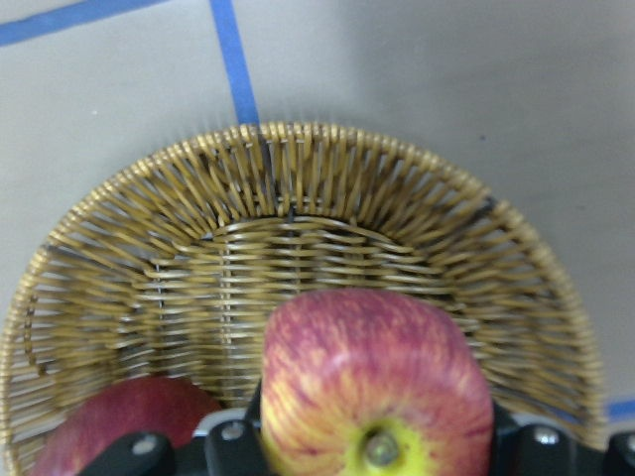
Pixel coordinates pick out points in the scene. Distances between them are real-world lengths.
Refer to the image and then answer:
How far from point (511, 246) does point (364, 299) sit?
8.7 cm

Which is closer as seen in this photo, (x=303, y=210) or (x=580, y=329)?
(x=580, y=329)

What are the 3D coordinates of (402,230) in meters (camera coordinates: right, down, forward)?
(0.034, -0.003, 0.206)

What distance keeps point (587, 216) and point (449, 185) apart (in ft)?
0.269

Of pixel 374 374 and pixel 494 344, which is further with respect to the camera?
pixel 494 344

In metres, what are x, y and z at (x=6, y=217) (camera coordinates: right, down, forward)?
(-0.157, -0.009, 0.226)

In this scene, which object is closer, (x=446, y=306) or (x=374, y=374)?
(x=374, y=374)

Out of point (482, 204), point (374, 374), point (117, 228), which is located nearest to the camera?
point (374, 374)

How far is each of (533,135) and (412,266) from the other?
0.080 m

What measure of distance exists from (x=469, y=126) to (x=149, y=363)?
18.8 centimetres

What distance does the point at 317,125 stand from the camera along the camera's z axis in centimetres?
17.2

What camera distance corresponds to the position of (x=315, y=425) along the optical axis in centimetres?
10.5

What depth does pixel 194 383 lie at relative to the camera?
0.226 meters

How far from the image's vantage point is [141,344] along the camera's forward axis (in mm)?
225

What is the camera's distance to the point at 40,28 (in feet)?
0.694

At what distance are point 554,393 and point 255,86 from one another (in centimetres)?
18.7

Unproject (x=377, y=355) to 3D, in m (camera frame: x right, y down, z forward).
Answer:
(0.012, 0.028, 0.109)

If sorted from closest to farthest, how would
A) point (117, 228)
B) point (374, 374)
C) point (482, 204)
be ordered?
point (374, 374)
point (482, 204)
point (117, 228)

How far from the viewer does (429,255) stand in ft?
0.682

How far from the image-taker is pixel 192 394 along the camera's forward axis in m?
0.198

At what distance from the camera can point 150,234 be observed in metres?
0.208

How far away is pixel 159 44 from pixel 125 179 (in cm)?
7.2

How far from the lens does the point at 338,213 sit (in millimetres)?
210
